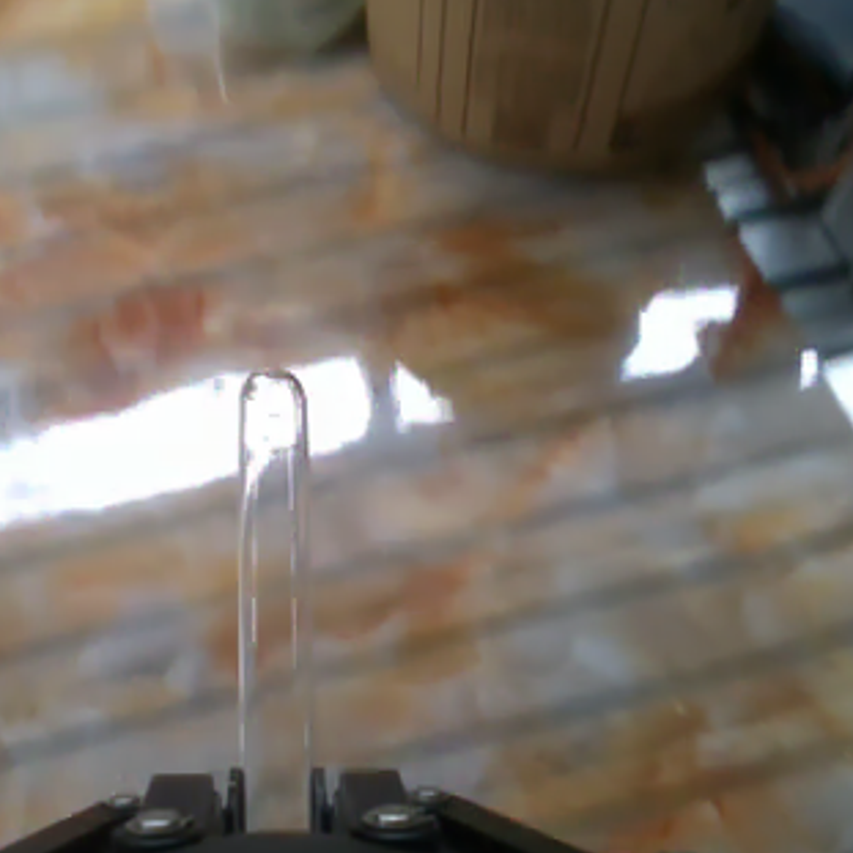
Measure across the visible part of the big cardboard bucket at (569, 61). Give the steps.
Real size ≈ 17.2 cm
Edges: (377, 65), (741, 65)
Apparent size = 741 − 377 = 364 px
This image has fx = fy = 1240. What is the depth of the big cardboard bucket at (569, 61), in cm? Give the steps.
Distance = focal length × real size / apparent size = 1240 × 17.2 / 364 = 58.6 cm
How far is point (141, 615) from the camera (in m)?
0.509
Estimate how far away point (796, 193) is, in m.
0.595
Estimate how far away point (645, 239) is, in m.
0.590
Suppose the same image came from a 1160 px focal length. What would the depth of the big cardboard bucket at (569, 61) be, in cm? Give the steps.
Distance = focal length × real size / apparent size = 1160 × 17.2 / 364 = 54.8 cm
